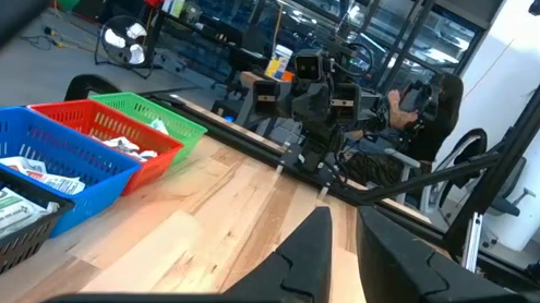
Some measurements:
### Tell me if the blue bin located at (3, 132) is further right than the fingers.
No

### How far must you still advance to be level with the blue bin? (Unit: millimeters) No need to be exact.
268 mm

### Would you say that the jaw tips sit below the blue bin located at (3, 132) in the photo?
Yes

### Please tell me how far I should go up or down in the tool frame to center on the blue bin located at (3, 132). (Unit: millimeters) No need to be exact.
Down 41 mm

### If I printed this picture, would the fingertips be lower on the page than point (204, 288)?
No

